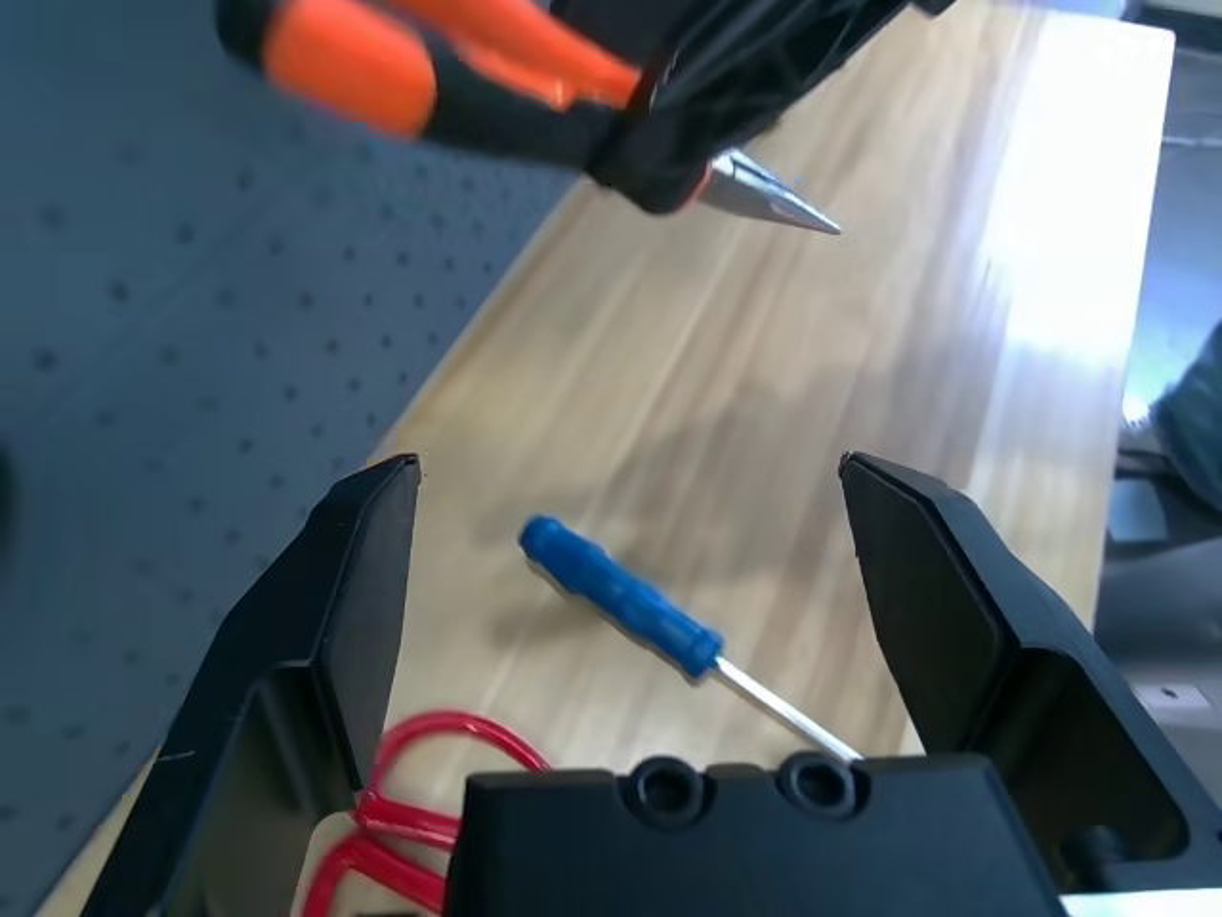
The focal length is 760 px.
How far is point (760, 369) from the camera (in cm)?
35.5
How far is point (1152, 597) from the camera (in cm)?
36.0
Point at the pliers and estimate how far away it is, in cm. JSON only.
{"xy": [489, 77], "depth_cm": 16.4}
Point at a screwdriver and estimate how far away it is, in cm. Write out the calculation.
Position in the image: (575, 562)
Endpoints: (677, 664), (704, 626)
Size in the image = sqrt((704 - 677)^2 + (664 - 626)^2) = 47 px
True size: about 1.7 cm
Depth = focal length * true size / size in the image = 760 * 1.7 / 47 = 27.5 cm
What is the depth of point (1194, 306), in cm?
135.5
